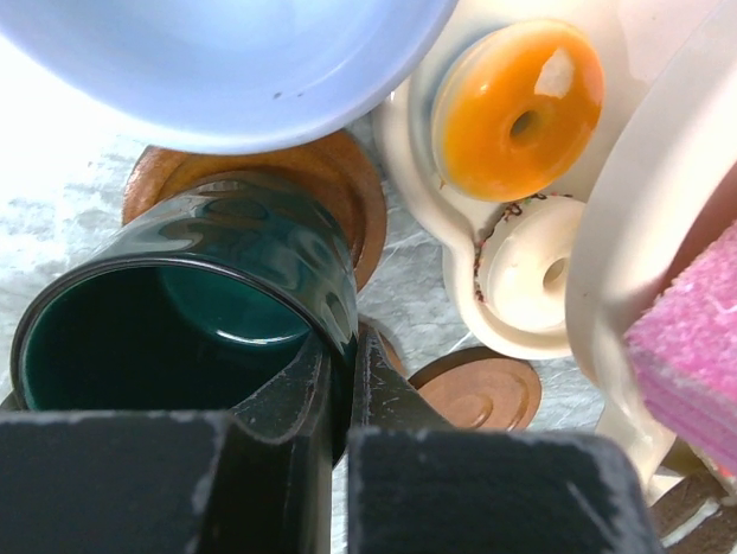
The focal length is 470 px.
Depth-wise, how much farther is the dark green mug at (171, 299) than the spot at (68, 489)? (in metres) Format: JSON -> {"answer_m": 0.144}
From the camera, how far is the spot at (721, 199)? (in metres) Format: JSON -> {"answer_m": 0.076}
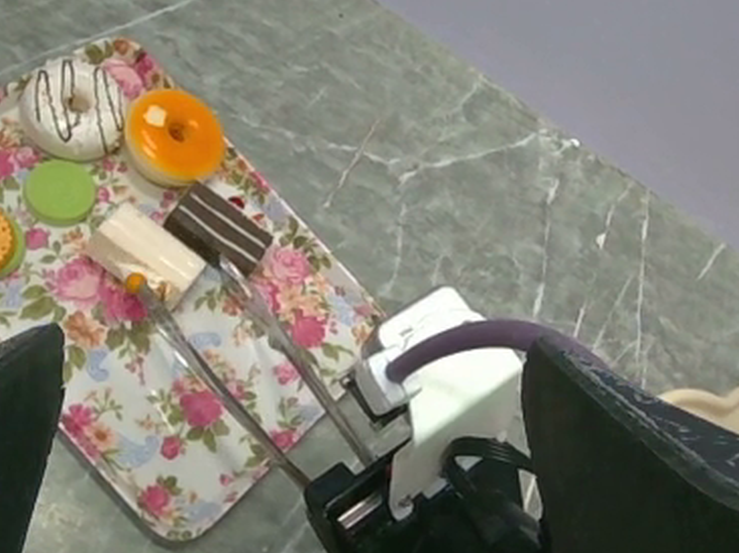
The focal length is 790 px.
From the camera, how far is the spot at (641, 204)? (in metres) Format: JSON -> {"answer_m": 0.741}
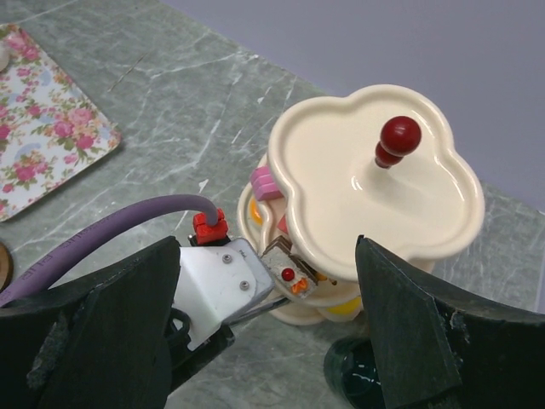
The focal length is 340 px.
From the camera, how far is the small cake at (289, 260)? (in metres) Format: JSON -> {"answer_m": 0.348}
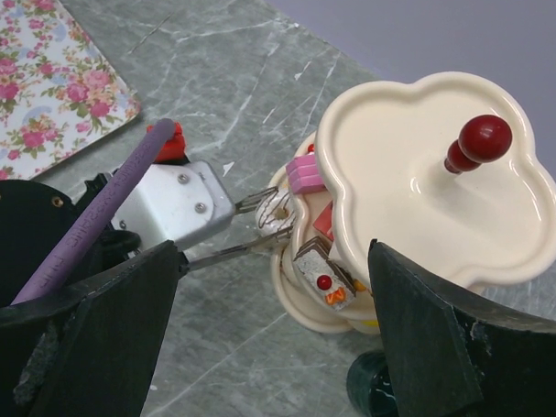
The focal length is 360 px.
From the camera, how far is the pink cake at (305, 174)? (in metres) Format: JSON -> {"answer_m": 0.355}
